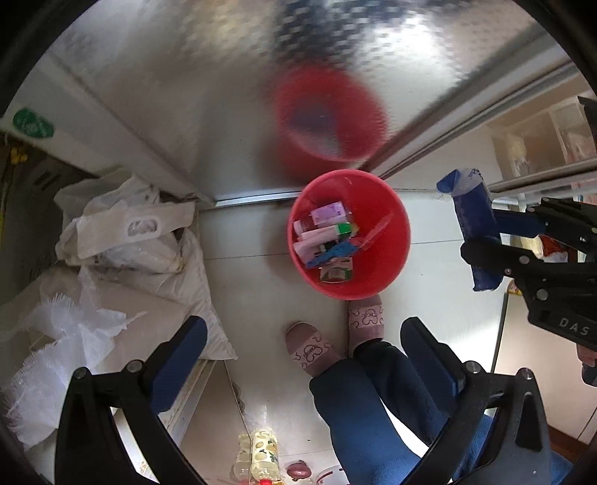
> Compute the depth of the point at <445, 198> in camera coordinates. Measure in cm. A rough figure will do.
Roughly 64 cm from the viewpoint.
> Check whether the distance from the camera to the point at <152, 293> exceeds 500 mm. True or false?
false
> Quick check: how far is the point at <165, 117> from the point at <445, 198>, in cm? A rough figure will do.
Best guess: 78 cm.
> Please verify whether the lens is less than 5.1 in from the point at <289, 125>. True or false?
false
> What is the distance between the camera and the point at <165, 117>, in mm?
Roughly 149 mm.
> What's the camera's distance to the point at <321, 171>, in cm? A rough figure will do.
It's about 38 cm away.
